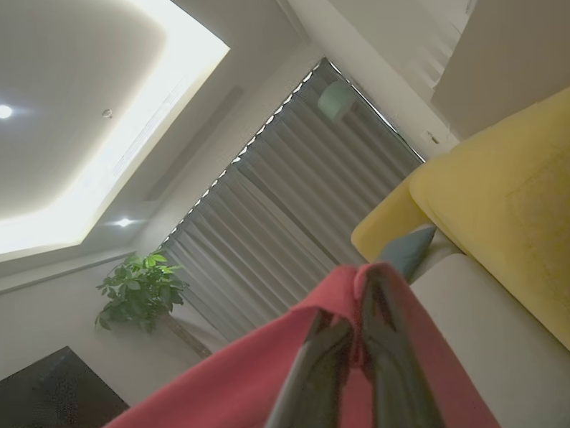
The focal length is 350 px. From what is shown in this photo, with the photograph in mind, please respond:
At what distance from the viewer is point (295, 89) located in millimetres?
3785

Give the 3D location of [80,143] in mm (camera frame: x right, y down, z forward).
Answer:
(-1512, -512, 3035)

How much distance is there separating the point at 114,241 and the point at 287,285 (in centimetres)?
194.4

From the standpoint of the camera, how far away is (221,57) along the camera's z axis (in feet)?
9.952

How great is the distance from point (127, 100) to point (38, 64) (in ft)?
2.355

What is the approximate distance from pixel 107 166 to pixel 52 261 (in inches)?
39.20

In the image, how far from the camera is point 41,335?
2937 millimetres

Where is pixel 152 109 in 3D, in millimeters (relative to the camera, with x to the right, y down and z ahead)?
(-1061, -843, 3248)

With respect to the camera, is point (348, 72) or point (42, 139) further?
point (348, 72)

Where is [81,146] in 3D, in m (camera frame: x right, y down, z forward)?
(-1.513, -0.498, 3.044)

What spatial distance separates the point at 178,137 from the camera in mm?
3716

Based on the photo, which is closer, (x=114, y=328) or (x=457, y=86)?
(x=457, y=86)

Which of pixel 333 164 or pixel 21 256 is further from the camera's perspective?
pixel 333 164

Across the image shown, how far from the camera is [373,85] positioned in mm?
2516

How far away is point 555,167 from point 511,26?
447 mm

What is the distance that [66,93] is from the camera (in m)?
2.605

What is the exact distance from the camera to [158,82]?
3075 millimetres

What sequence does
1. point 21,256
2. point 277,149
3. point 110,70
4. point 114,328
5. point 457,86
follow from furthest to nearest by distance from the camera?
1. point 277,149
2. point 114,328
3. point 21,256
4. point 110,70
5. point 457,86

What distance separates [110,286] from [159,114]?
1.610 meters

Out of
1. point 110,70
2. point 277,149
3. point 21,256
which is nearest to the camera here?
point 110,70

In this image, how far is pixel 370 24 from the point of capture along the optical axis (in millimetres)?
1650

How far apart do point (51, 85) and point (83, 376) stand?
202.3cm

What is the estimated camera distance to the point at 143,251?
452.0 cm
